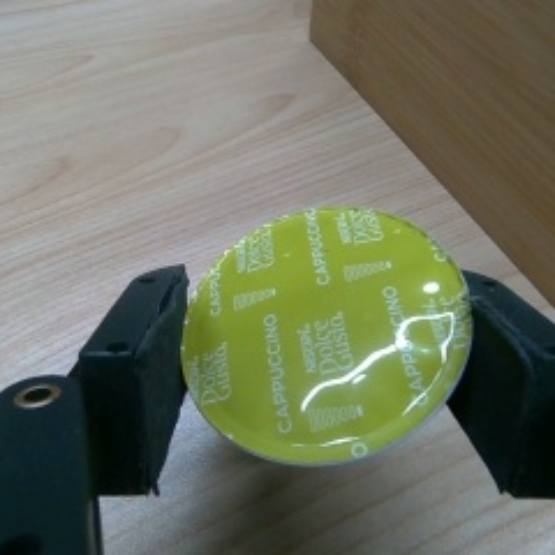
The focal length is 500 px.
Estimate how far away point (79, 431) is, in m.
0.060
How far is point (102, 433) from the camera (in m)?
0.072
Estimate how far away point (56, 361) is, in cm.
14.2
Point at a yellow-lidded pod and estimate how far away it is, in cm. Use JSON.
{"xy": [327, 331], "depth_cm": 7.6}
